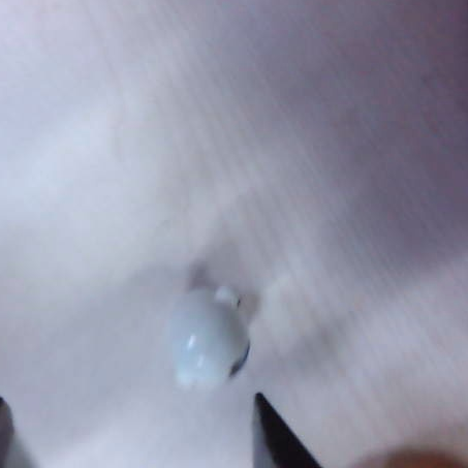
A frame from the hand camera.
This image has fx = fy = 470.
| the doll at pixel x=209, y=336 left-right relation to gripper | right |
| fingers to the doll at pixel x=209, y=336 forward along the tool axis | 2 centimeters |
